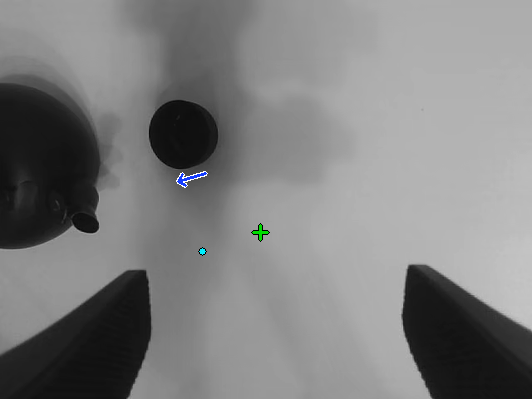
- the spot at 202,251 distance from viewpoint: 357 millimeters
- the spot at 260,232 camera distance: 342 millimeters
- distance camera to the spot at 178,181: 357 millimeters
